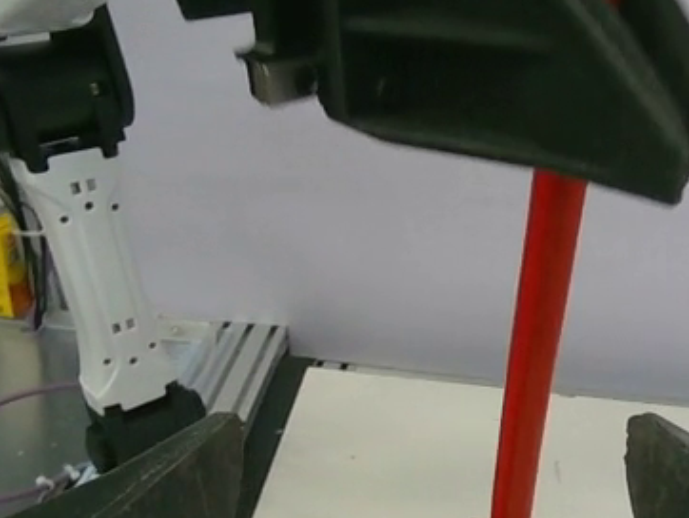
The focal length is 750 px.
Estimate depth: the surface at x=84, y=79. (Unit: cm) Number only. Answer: 50.2
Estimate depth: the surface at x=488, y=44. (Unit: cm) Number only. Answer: 14.3
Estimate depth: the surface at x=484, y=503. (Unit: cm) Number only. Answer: 68.4
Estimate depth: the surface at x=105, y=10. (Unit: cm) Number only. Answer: 50.4
